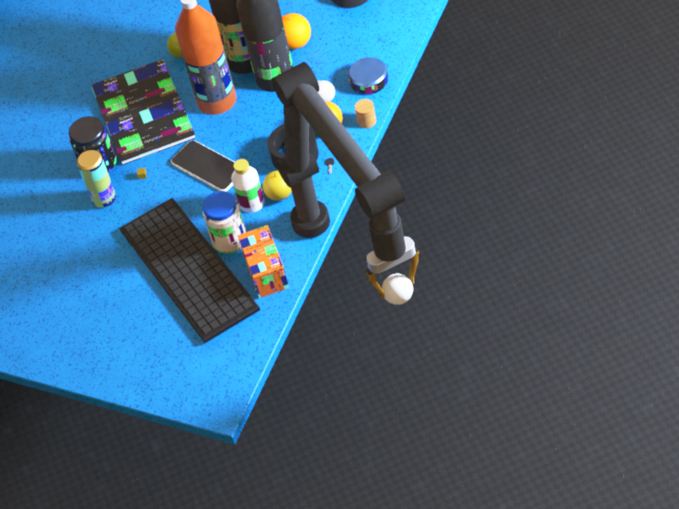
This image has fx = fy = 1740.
### I'm wondering how far the box near (263, 261) is from the bottle near (204, 58). Measure in feet. Answer in JSON.
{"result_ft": 1.6}

### I need to know if the ball near (397, 288) is closer than 4.2 ft to the camera. Answer in JSON.
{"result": false}

### How far from the camera would you say the box near (263, 261) is? Measure in feet. Answer in JSON.
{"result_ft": 11.3}

### How far away from the viewer does the bottle near (204, 58) sit? Measure in feet. Answer in JSON.
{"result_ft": 12.0}

### Can you tell if the jar near (223, 221) is more than 30 ft away from the camera? Answer in JSON.
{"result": false}

